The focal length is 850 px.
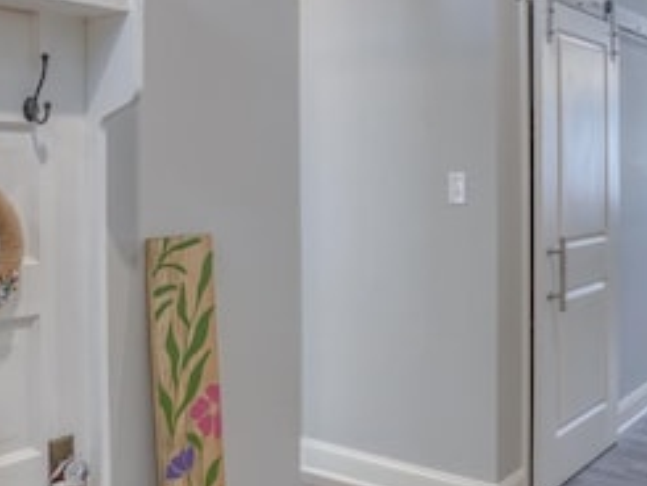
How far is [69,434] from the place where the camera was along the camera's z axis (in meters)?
1.72

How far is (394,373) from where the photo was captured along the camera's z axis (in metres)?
3.53

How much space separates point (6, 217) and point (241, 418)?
0.90 metres

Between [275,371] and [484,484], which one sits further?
[484,484]

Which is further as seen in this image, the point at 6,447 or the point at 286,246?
the point at 286,246

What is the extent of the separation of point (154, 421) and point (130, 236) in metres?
0.42

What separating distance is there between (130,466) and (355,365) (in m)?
1.81

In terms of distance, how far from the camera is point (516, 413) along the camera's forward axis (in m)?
3.42

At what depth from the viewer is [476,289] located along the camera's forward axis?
10.7 feet

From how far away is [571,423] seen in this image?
372 centimetres

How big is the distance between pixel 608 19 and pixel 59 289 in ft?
10.1

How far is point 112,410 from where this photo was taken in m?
1.89

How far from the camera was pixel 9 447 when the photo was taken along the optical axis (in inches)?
65.0

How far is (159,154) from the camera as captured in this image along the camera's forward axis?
1.94 meters

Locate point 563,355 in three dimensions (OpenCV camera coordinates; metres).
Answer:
(1.01, 0.46, 3.60)

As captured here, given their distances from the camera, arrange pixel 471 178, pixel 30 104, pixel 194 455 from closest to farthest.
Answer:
pixel 30 104, pixel 194 455, pixel 471 178

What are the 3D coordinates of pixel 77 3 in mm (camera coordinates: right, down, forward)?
(-445, -436, 1524)

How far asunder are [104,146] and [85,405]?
0.50m

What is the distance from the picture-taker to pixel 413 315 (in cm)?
346

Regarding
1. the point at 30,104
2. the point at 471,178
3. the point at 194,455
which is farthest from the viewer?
the point at 471,178

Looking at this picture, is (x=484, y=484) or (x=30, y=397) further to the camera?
(x=484, y=484)

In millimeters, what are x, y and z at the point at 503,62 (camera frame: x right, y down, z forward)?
(689, -695, 3180)
